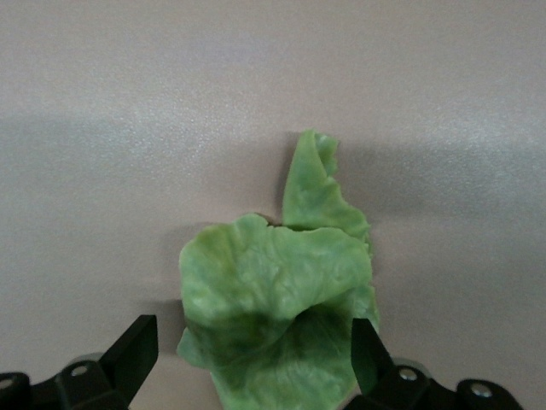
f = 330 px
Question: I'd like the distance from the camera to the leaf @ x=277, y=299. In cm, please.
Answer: 14.0 cm

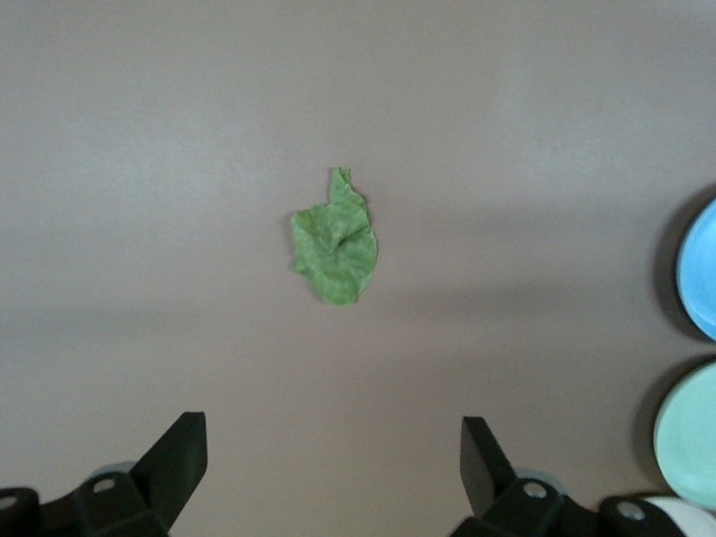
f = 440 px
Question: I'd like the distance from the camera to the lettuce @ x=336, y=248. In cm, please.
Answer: 47.9 cm

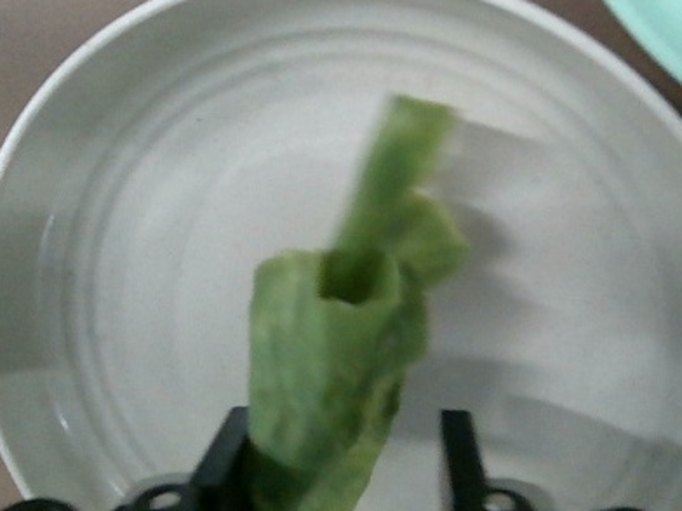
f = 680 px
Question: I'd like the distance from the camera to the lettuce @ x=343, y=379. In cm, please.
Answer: 13.5 cm

